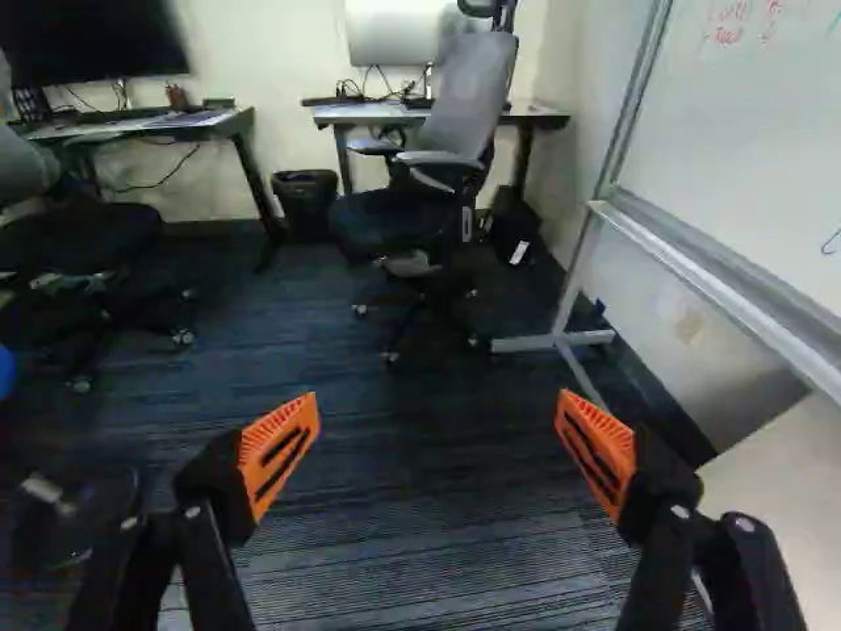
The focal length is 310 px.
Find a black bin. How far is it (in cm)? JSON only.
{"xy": [304, 200], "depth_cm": 190.0}
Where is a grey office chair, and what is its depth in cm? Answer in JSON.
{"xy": [472, 105], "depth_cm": 95.4}
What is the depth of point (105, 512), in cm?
81.4
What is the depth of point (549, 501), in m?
0.906
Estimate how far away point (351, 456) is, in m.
1.002
